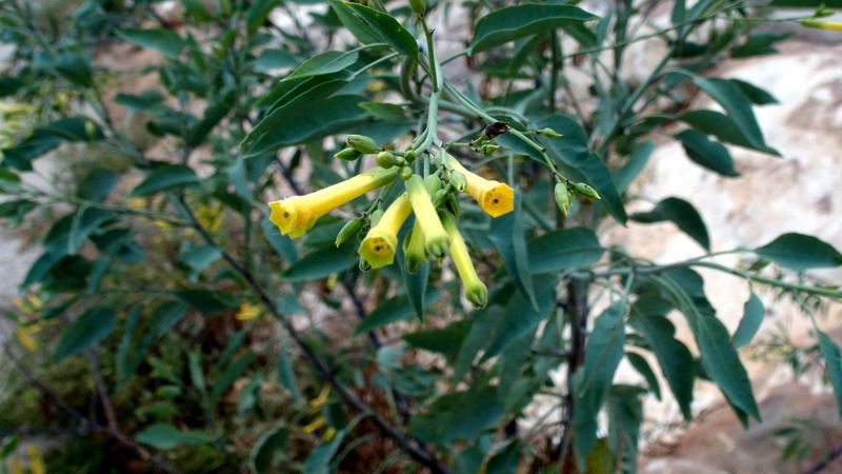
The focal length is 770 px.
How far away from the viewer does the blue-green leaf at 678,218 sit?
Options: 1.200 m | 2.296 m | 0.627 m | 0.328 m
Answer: 0.328 m
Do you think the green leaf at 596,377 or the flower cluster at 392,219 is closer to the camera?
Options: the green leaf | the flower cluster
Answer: the flower cluster
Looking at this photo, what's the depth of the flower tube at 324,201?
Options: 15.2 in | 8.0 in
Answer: 8.0 in
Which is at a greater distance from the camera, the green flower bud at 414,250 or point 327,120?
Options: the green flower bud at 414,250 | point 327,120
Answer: point 327,120
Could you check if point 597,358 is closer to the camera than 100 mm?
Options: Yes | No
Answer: No
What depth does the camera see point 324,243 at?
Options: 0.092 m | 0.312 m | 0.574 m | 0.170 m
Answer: 0.312 m
